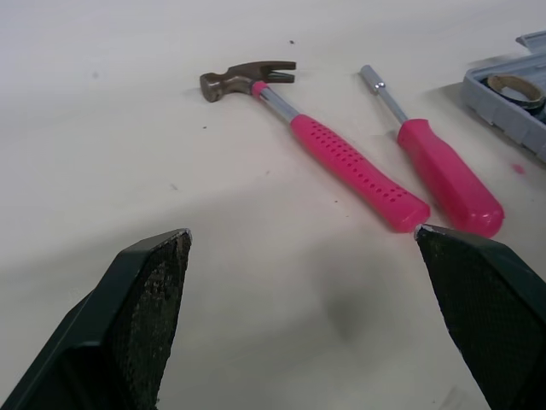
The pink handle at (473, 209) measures 21 millimeters across.
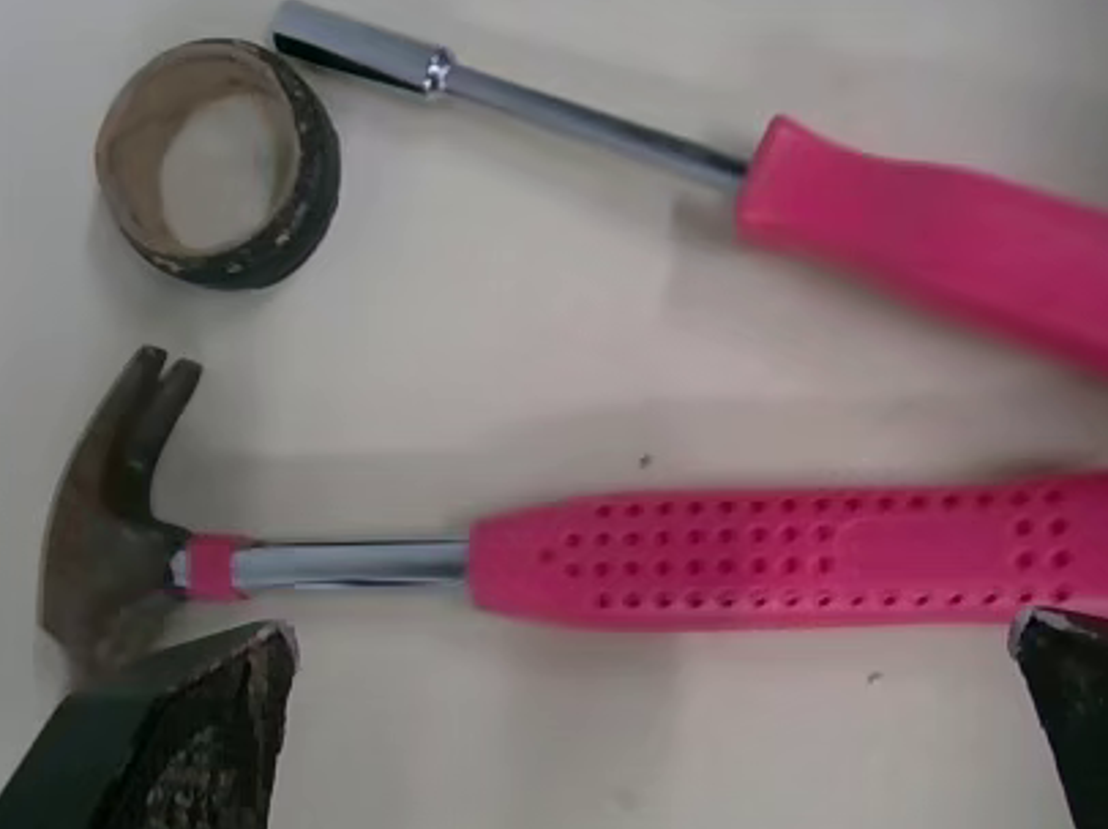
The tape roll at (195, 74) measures 42 millimeters across.
